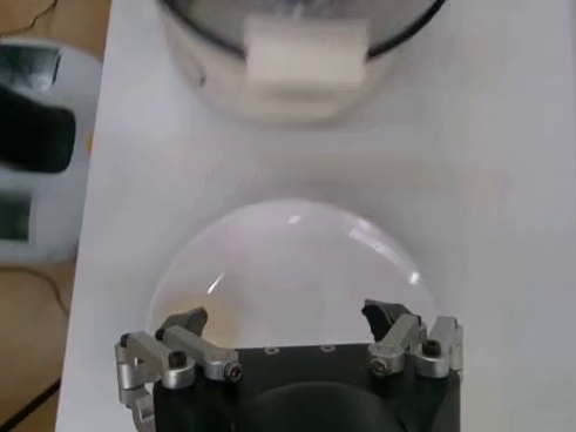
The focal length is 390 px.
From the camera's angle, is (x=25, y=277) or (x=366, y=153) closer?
(x=366, y=153)

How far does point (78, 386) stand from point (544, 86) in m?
0.668

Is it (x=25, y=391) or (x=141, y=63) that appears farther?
(x=25, y=391)

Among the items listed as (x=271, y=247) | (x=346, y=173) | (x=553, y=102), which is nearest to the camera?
(x=271, y=247)

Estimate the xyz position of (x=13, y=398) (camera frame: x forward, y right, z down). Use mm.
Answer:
(1025, -774, 514)

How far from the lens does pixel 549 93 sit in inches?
20.63

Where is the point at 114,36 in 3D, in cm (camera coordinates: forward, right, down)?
(44.7, -20.6, -21.2)

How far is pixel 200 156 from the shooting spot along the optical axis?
44.2 centimetres

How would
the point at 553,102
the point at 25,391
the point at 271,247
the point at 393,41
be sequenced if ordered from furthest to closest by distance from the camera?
the point at 25,391, the point at 553,102, the point at 271,247, the point at 393,41

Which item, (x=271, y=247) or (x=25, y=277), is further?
(x=25, y=277)

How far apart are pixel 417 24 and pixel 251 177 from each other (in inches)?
8.78

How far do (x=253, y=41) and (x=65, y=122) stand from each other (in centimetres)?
84.1

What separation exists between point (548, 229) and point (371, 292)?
245 millimetres

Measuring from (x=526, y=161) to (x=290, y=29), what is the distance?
0.387 metres

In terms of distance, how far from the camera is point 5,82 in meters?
0.930

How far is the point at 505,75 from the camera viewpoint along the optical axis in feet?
1.707

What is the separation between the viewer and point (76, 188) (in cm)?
89.9

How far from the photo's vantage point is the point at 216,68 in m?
0.348

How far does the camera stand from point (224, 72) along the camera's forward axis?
34.2cm

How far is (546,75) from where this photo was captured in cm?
52.8

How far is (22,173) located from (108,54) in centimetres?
60.9

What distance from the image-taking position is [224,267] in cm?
41.5

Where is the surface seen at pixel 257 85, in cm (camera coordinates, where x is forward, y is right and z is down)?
(27.3, -2.2, -9.2)
